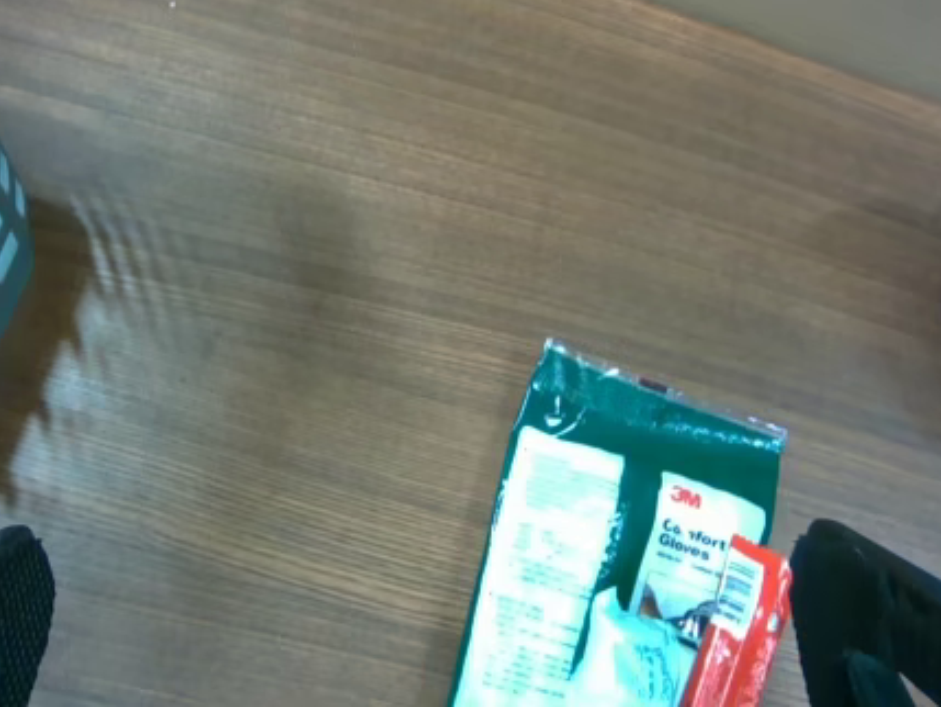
<question>If I wanted my jaws lined up with the red packet at (740, 637), how far would I slide sideways?
A) right by 15 cm B) left by 15 cm</question>
<answer>A) right by 15 cm</answer>
<question>In the gripper frame, how far must I translate up or down so I'm aligned with the red packet at (740, 637)?
A) up by 21 cm B) down by 21 cm</question>
<answer>B) down by 21 cm</answer>
<question>How much do I need to move up or down, in my own frame, to center the gripper on the white barcode label at (740, 587)?
A) up by 19 cm B) down by 19 cm</question>
<answer>B) down by 19 cm</answer>
<question>Left or right: which way must the jaws travel to line up with the green packet at (637, 477)?
A) right B) left</question>
<answer>A) right</answer>
